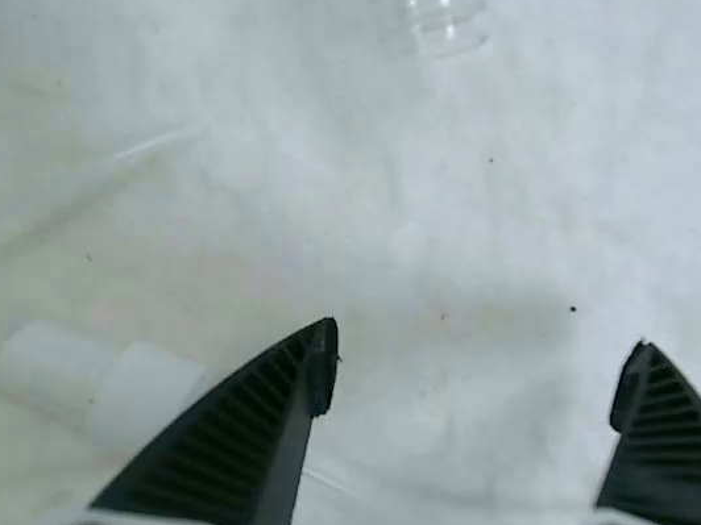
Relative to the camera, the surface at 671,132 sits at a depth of 13.6cm.
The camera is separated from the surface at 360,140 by 13.8cm.
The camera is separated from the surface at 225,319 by 14.3cm.
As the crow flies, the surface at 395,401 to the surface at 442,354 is 1.6cm.
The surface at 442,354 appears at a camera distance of 14.2cm.
